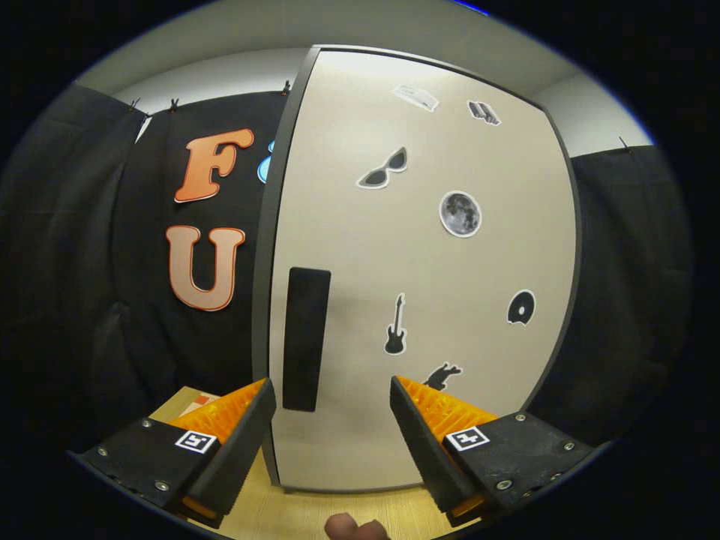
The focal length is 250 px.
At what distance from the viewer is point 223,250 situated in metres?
0.623

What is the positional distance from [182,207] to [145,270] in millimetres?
284

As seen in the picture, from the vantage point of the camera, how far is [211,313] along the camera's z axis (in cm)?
64.0

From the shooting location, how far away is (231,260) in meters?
0.626

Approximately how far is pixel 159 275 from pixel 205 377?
1.423 ft

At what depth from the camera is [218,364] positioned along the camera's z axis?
0.646 metres

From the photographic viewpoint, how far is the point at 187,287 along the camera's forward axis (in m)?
0.623

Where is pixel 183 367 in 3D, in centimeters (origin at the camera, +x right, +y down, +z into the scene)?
(-60.9, 39.4, 63.1)

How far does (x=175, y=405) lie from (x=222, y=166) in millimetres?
857

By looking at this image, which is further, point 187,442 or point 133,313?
point 133,313

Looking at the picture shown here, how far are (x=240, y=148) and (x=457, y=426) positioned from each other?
877 mm

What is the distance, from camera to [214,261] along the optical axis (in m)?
0.627

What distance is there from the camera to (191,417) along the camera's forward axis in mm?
74

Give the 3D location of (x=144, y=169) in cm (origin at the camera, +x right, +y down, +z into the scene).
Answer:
(-79.0, -45.8, 57.8)

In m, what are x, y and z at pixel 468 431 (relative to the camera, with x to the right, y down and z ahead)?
(0.046, 0.071, 0.069)

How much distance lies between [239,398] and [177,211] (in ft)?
2.587

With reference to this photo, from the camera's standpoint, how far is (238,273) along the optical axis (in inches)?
25.23

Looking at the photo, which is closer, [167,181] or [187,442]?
[187,442]

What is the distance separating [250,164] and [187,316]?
1.945ft

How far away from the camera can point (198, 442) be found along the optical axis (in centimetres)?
5.2
